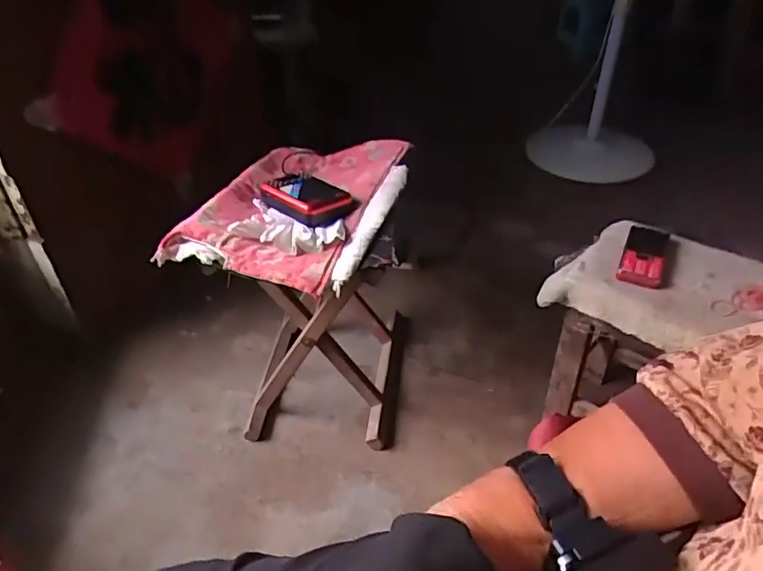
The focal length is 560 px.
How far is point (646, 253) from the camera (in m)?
0.729
